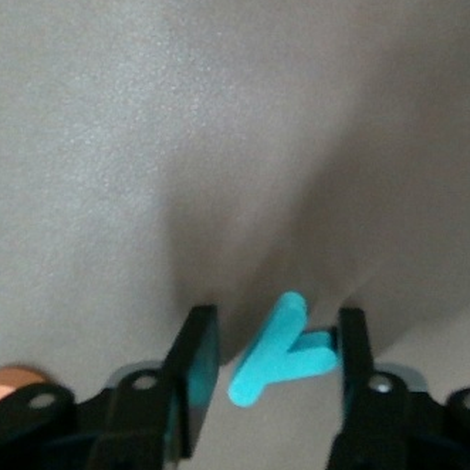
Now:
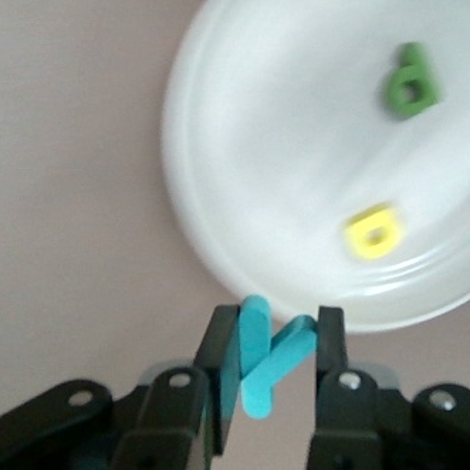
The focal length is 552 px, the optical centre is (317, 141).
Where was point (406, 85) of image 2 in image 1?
out of view
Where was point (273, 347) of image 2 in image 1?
moved
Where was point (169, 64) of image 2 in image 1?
out of view
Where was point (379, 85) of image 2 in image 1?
out of view
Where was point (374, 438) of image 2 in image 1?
on the gripper
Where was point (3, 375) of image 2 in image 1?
out of view
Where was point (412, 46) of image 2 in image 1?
out of view
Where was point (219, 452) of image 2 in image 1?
on the gripper
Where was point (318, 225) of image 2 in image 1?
out of view
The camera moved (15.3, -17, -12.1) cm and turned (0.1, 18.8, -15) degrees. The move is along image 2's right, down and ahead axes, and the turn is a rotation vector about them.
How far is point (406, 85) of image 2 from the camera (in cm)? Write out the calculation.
Same point in image 1: out of view, so can't triangulate
Estimated depth ≈ 26.5 cm
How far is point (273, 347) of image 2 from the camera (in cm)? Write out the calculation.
Same point in image 1: it moved, so can't triangulate
Estimated depth ≈ 15.0 cm
